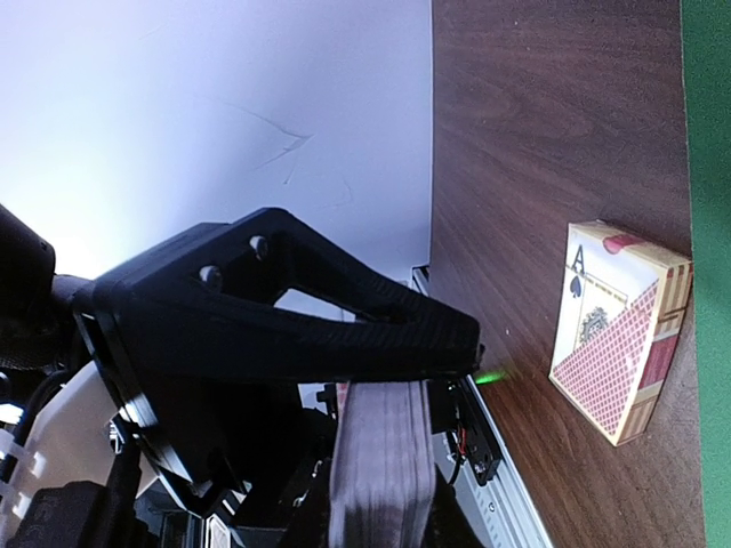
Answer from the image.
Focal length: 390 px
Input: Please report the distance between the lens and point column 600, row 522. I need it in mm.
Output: 174 mm
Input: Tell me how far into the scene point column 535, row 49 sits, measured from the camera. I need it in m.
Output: 0.195 m
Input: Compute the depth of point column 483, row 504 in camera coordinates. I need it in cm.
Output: 36.0 cm
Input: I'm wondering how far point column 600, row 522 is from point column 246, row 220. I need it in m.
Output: 0.253 m
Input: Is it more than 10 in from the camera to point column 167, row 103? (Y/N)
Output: Y
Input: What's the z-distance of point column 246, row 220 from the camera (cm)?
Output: 11.3 cm
